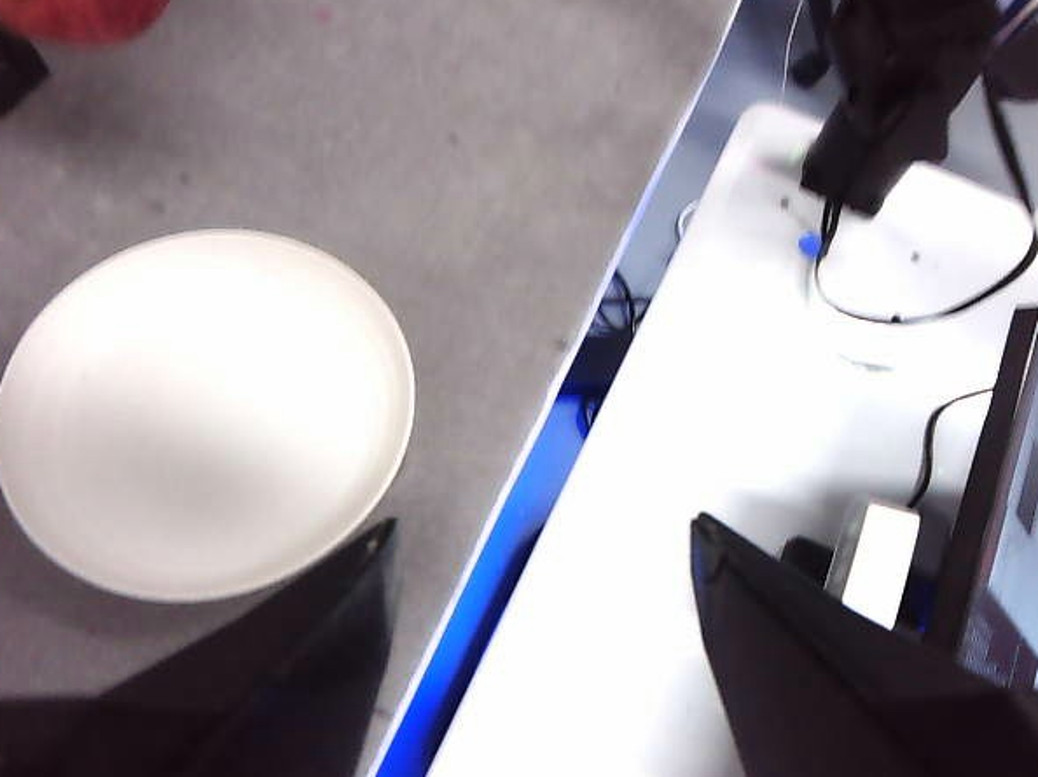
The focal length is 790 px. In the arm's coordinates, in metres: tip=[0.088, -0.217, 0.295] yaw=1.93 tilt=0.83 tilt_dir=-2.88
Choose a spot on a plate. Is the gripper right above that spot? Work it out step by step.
Plate: at (205, 411)
Spot straight below the gripper: (484, 698)
Error right in the picture ≈ -0.151 m
Error up in the picture ≈ 0.138 m
Picture right, in the arm's axes = (cos(yaw), sin(yaw)) = (cos(1.93), sin(1.93)) = (-0.352, 0.936)
Picture up, in the arm's axes = (-sin(yaw), cos(yaw)) = (-0.936, -0.352)
Move = error right × picture right + error up × picture up = -0.151 × (-0.352, 0.936) + 0.138 × (-0.936, -0.352) = (-0.076, -0.190) m
Target = tip + move = (0.088, -0.217) + (-0.076, -0.190) = (0.012, -0.407) m
Length of the move = √((-0.076)² + (-0.190)²) = 0.205 m
Lined up (within 0.02 m)? 0.205 ≥ 0.02, so no
